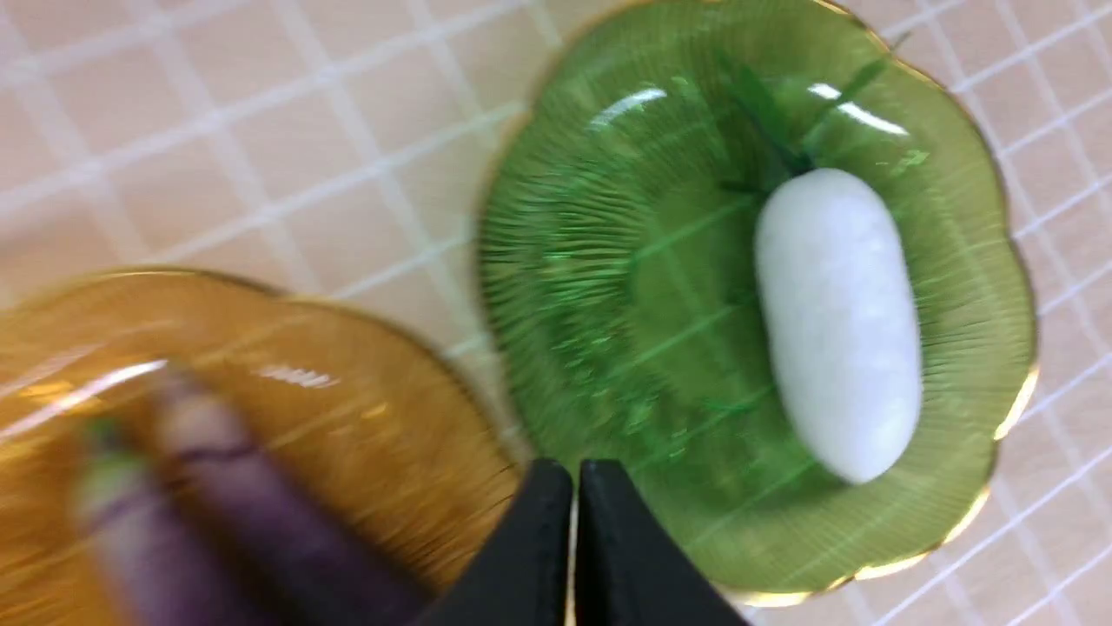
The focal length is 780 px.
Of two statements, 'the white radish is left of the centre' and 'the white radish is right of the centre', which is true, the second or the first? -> the second
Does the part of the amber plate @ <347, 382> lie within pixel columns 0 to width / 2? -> yes
